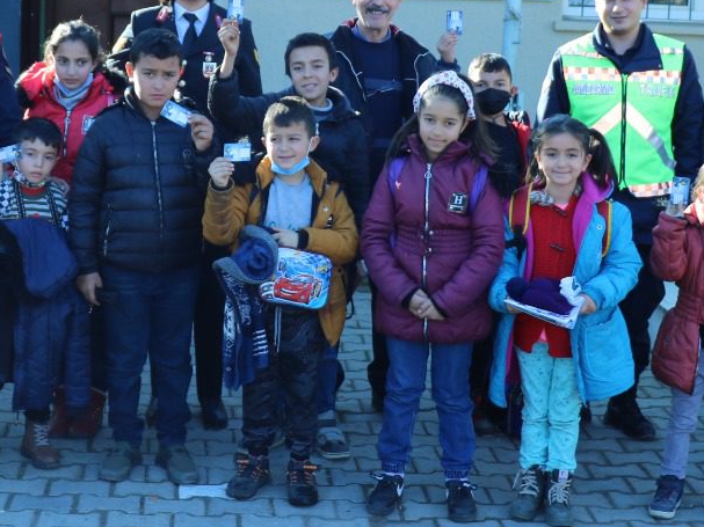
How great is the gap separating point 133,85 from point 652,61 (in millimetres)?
2023

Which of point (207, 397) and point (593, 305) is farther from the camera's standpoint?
point (207, 397)

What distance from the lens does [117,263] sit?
4.85 m

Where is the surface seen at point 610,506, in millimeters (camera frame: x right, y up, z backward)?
(897, -841, -4992)

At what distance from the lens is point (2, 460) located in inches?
200

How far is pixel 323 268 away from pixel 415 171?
1.51 feet

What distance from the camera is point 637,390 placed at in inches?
247

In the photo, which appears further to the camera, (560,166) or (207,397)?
(207,397)

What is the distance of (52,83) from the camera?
16.9 ft

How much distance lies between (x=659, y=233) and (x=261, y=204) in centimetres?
137

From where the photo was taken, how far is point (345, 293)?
4.93 metres

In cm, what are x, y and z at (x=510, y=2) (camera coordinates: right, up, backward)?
(94, 154, -811)

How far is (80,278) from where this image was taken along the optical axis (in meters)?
4.91

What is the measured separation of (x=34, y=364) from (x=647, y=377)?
10.2ft

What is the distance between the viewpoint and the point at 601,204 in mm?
4776

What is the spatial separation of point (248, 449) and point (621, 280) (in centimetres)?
142

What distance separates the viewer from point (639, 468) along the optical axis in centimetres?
538

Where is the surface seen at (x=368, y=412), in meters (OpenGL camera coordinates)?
(0.06, -0.62, -5.86)

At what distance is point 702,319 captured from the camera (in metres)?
4.86

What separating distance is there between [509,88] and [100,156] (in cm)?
173
